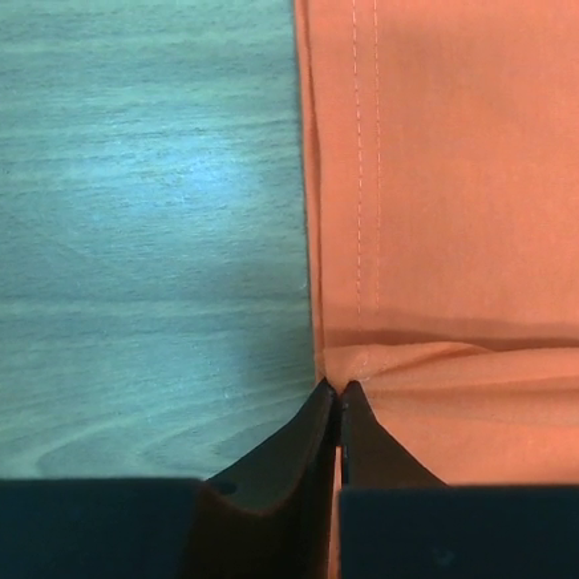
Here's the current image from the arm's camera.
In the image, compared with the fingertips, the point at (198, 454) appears lower.
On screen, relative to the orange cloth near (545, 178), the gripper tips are lower.
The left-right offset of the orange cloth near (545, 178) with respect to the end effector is 6.2 centimeters right.
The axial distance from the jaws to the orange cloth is 5.3 centimeters.
